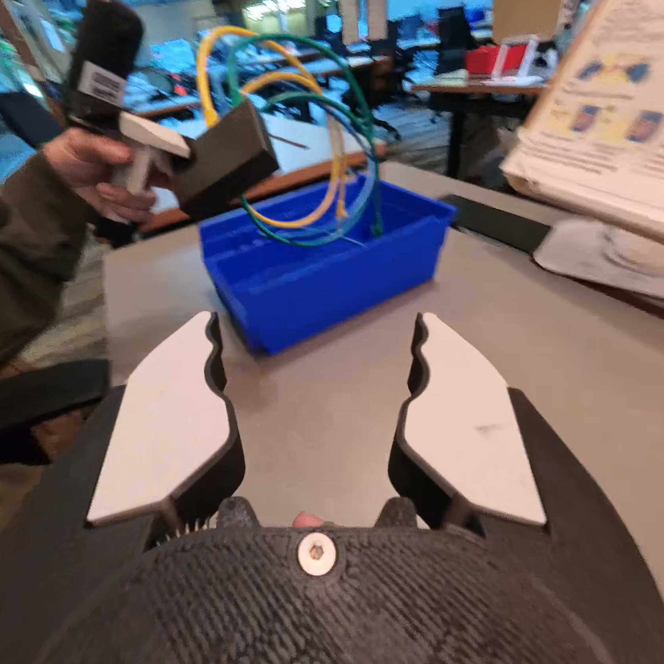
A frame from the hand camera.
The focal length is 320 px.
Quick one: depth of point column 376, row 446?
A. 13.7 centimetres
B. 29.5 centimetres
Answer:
B
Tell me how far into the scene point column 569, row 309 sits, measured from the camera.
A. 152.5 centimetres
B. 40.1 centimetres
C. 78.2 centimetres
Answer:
B
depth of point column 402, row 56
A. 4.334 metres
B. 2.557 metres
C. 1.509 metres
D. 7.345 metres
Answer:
A
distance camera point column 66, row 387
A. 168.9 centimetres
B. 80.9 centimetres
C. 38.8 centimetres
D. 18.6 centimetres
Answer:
C
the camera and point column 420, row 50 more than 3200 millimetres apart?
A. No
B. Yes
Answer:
B
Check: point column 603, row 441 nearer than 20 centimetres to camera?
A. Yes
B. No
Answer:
B
